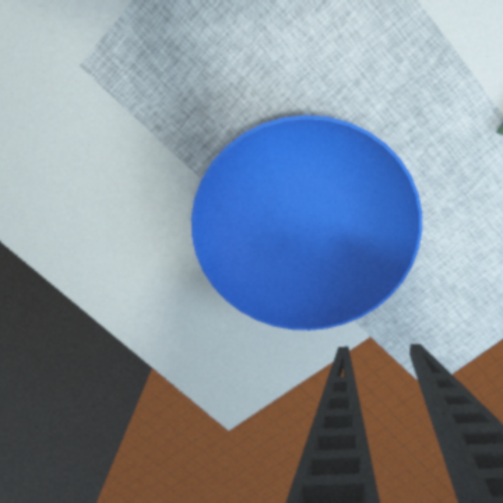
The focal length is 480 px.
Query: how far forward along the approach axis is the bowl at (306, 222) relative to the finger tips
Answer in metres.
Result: around 0.280m
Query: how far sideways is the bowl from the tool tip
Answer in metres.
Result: left by 0.022m
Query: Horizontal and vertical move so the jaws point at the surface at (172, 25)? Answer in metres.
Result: left by 0.128m; up by 0.122m
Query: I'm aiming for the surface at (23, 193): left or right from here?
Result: left
